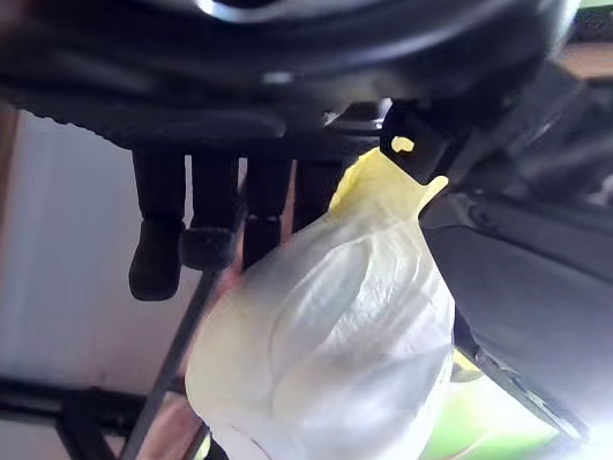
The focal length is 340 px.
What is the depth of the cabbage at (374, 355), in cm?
8.7
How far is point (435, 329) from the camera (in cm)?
8.7
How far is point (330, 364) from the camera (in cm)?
8.4
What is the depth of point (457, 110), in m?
0.060
